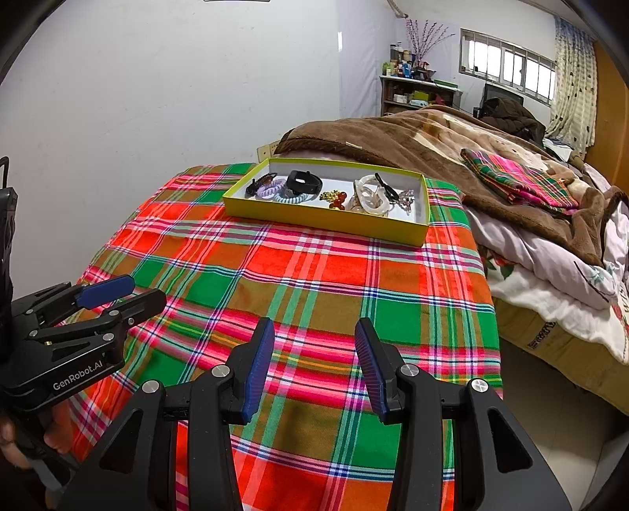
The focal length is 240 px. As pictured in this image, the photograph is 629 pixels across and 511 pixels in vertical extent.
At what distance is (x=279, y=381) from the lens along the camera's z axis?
0.569 ft

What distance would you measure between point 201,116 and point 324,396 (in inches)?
44.13

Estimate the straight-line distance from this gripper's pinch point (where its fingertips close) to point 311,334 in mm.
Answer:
77

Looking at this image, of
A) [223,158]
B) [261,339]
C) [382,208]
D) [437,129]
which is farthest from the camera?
[223,158]

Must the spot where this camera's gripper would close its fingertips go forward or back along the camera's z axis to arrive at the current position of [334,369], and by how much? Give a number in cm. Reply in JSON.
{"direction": "forward", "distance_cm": 5.0}

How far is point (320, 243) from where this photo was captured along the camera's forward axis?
0.284 m

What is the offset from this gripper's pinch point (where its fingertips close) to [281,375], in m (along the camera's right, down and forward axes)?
(-0.026, 0.052, 0.048)

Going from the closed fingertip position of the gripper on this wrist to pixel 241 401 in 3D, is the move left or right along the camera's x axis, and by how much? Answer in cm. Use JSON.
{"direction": "left", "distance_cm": 2.5}

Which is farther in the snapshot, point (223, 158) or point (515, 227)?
point (223, 158)

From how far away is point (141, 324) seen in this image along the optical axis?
0.687 ft

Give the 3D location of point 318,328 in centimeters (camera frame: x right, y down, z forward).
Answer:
(0.5, 5.6, 20.7)

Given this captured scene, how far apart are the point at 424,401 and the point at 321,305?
165mm

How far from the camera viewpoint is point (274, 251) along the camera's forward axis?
0.279 metres

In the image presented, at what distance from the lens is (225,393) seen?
0.231ft

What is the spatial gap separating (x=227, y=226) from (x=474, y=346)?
328mm

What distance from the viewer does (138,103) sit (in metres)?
0.581

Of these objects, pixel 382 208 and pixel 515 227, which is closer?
pixel 382 208

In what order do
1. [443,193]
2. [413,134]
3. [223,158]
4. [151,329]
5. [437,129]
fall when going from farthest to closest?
[223,158], [437,129], [413,134], [443,193], [151,329]

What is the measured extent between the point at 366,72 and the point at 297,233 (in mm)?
2058

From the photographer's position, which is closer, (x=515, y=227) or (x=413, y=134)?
(x=515, y=227)

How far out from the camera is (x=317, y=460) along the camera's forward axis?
0.418 ft

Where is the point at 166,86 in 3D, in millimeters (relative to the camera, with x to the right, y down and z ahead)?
(-581, -705, 630)

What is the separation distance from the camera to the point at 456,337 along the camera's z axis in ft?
0.606

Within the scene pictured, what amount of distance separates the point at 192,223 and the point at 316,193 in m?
0.196

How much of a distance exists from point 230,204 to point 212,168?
246mm

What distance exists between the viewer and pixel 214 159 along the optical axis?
39.37 inches

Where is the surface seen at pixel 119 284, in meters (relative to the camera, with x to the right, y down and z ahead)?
(-0.164, 0.017, 0.157)
